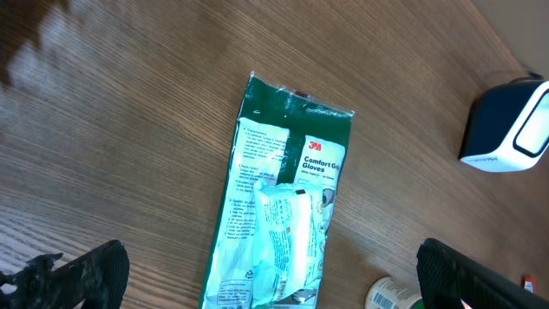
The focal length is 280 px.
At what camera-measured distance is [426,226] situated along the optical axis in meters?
0.393

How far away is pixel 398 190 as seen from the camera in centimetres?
37.0

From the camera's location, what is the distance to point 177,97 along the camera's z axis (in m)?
0.257

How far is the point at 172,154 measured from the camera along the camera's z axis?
0.257 metres

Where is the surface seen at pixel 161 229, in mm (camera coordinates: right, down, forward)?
(-103, 68, 255)

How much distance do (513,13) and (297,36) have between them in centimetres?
41.4

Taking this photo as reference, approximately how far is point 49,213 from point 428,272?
265 mm

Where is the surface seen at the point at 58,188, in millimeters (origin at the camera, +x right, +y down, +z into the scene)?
(-173, 28, 223)

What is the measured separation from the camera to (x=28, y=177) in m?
0.215

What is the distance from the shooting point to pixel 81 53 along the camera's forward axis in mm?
227

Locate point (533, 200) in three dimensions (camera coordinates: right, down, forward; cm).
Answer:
(46.8, 8.2, 50.3)

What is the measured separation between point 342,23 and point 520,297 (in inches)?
12.74

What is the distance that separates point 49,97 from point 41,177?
0.063 meters

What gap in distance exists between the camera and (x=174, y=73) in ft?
0.837

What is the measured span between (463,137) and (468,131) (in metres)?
0.011

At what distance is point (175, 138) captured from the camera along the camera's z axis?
0.257m

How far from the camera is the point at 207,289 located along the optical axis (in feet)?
0.850

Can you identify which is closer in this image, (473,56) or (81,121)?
(81,121)

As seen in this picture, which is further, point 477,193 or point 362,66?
point 477,193

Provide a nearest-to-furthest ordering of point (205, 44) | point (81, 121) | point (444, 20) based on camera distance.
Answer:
1. point (81, 121)
2. point (205, 44)
3. point (444, 20)

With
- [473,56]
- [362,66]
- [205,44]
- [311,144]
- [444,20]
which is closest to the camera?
[205,44]

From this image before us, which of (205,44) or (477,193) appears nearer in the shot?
(205,44)

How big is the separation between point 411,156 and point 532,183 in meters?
0.306
